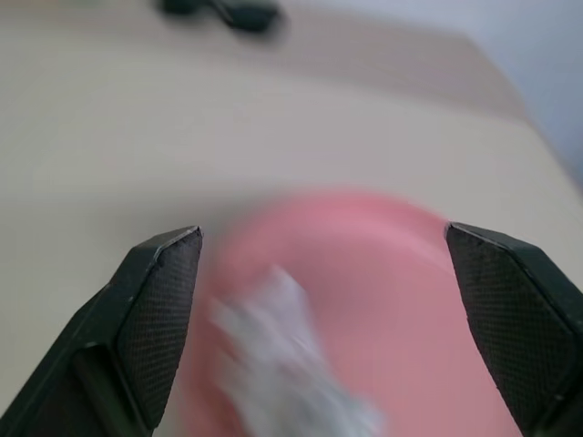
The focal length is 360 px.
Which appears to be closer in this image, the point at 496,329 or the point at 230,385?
the point at 496,329

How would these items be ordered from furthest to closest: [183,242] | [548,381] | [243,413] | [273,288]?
[273,288] > [243,413] > [183,242] > [548,381]

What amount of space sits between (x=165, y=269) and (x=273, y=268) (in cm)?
11.3

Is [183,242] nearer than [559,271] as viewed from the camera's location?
No

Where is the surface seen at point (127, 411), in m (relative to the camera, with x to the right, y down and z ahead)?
(-0.029, 0.035, 0.064)

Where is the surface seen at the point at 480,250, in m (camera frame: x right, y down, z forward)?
(0.045, 0.008, 0.084)

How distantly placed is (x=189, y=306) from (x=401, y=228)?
16.6cm

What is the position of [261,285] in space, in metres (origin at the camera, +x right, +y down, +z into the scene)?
(-0.012, 0.033, 0.176)

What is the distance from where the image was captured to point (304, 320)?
17.0 centimetres

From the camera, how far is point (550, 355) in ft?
0.20

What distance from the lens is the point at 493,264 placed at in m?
0.08

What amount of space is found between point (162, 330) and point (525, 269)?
73 millimetres

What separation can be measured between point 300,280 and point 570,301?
0.439 ft

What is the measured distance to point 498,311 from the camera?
0.08m

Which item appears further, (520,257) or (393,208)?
(393,208)

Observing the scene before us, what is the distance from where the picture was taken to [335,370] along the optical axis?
0.503 feet

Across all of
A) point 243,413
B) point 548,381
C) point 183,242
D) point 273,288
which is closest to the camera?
point 548,381

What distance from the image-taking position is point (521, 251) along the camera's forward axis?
0.07 meters

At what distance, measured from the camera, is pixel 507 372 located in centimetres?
7.3

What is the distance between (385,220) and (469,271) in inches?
5.46

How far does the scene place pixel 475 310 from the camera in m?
0.09

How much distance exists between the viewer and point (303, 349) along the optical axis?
0.519 feet
